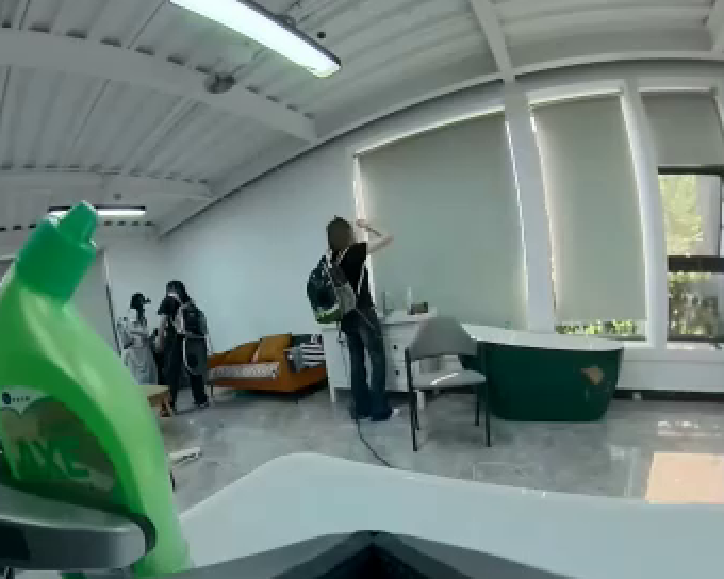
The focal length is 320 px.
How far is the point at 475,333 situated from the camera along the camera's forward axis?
7.846ft

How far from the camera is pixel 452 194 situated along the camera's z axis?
2941mm

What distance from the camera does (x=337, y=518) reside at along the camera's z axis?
1.654 ft

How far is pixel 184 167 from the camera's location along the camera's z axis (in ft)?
12.166

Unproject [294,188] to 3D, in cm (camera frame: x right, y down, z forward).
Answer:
(-77.0, -119.2, 383.3)

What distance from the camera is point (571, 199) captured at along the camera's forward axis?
2438mm

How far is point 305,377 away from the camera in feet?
10.486

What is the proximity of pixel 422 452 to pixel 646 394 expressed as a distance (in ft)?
6.262

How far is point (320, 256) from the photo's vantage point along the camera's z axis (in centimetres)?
363.7

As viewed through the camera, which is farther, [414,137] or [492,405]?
[414,137]

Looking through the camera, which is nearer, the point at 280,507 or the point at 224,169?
the point at 280,507

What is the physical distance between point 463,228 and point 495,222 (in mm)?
287

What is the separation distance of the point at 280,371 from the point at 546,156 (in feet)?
10.239

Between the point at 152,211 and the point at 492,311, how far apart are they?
16.864 feet

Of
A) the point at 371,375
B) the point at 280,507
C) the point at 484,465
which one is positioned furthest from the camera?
the point at 371,375

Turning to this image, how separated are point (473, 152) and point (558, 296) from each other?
1.461 meters

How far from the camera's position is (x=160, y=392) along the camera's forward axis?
8.377 feet

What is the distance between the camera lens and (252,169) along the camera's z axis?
12.904 feet

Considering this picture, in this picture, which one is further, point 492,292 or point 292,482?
point 492,292

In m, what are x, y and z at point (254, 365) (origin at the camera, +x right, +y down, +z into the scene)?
(-1.206, 0.801, 3.430)

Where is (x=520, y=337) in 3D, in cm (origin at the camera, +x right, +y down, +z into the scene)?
(115.9, 30.8, 219.9)

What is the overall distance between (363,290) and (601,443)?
1941mm

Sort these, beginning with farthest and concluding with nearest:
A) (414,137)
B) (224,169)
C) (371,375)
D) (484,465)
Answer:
(224,169) > (414,137) > (371,375) > (484,465)
